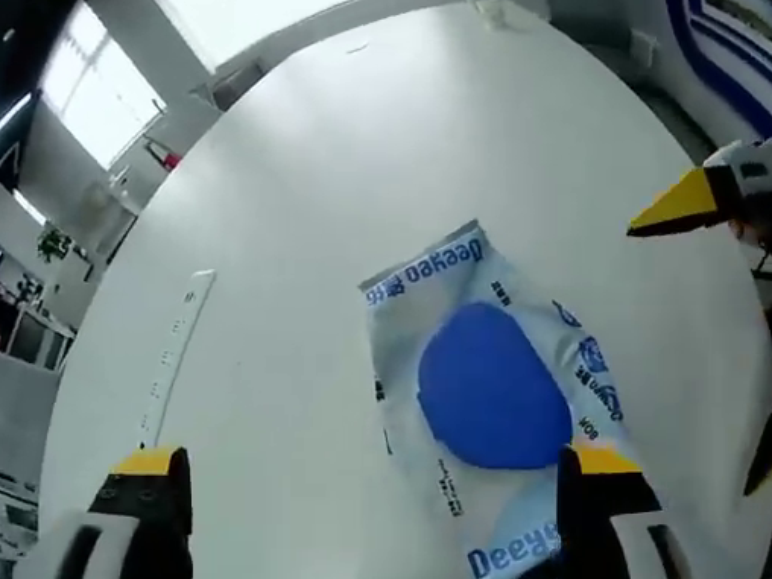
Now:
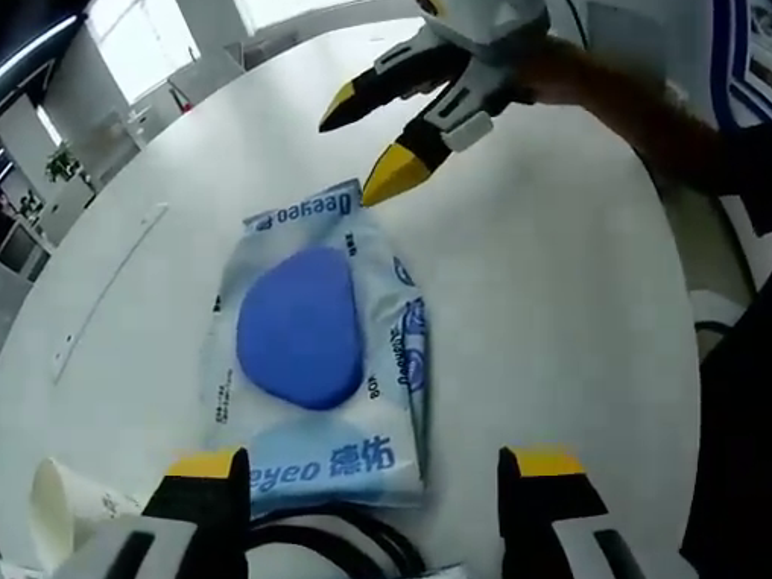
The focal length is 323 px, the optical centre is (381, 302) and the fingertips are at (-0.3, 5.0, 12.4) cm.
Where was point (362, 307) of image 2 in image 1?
[543, 357]
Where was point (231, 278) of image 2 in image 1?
[387, 358]
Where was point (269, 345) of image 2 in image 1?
[471, 421]
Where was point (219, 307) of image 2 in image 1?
[383, 394]
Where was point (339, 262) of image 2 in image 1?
[501, 315]
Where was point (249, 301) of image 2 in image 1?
[426, 380]
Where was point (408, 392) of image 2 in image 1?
[620, 426]
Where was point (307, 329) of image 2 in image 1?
[507, 394]
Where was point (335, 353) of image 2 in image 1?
[540, 409]
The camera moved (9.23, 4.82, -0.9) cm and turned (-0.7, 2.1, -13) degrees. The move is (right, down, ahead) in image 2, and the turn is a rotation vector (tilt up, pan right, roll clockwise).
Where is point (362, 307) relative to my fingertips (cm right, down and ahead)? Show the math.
Same point in image 1: (543, 357)
Lens distortion: too large to triangulate
Estimated depth ≈ 18.6 cm
Right of the camera = (x - centre x) × depth / focal length = (362 - 381) × 18.6 / 323 = -1.1 cm
Down from the camera = (y - centre y) × depth / focal length = (307 - 302) × 18.6 / 323 = 0.3 cm
Offset = (right, down, depth) - fingertips = (-1.1, 0.3, 18.6) - (-0.3, 5.0, 12.4) = (-0.8, -4.7, 6.2) cm
If I closed now, would that point be between the fingertips? no
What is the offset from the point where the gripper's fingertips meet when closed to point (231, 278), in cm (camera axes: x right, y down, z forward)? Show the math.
Same point in image 1: (387, 358)
Lens distortion: too large to triangulate
Estimated depth ≈ 21.2 cm
Right of the camera ≈ -10.7 cm
Down from the camera ≈ -1.7 cm
Offset = (right, down, depth) - fingertips = (-10.7, -1.7, 21.2) - (-0.3, 5.0, 12.4) = (-10.4, -6.7, 8.8) cm
If I closed now, would that point be between the fingertips? no
